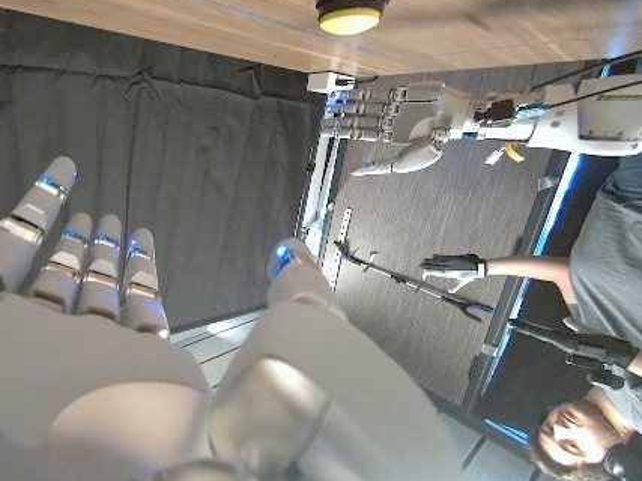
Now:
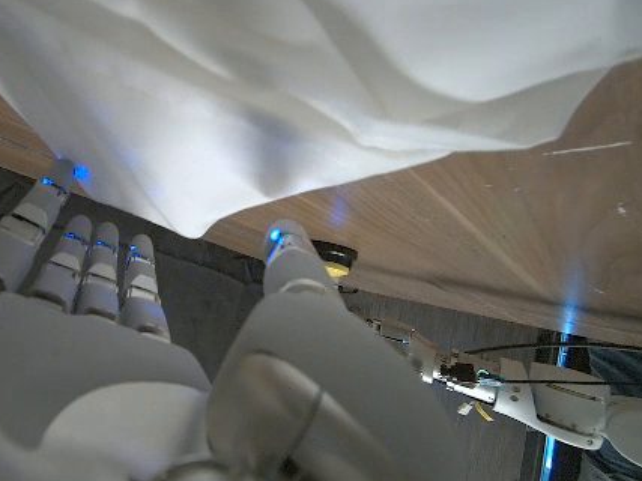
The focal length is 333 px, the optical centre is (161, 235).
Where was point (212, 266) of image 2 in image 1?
[216, 85]
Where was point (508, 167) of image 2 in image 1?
out of view
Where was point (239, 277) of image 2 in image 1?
[247, 92]
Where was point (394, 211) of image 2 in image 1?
out of view
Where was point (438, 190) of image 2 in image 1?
out of view
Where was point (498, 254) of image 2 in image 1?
out of view
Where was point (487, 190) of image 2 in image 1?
out of view
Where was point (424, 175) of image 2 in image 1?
out of view
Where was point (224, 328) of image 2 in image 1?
[237, 152]
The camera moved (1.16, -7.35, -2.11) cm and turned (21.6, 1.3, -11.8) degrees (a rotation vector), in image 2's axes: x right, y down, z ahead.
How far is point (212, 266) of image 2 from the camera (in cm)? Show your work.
Same point in image 1: (216, 85)
Lens distortion: small, but non-square pixels can throw off triangulation
Depth ≈ 103.7 cm
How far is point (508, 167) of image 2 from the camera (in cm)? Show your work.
Same point in image 1: out of view, so can't triangulate
Depth ≈ 17.6 cm
